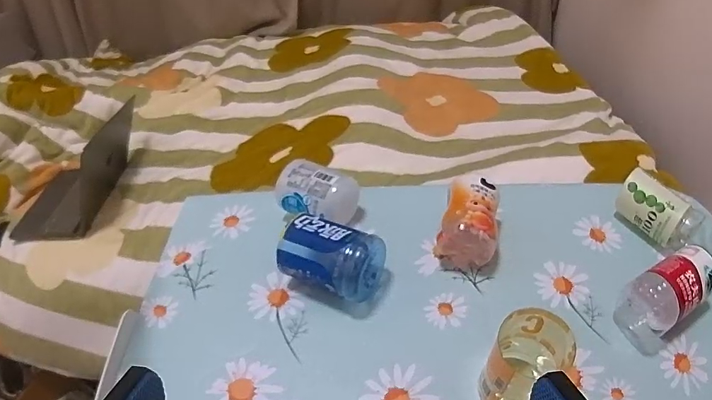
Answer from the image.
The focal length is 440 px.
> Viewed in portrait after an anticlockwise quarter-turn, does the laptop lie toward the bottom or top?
bottom
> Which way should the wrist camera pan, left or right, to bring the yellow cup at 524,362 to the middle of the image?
right
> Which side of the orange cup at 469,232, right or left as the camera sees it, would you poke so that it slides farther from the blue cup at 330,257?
left
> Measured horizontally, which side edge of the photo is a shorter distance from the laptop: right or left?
left
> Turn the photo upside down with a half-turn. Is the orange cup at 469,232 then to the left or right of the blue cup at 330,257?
left
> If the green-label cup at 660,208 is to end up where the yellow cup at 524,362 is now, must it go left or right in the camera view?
left
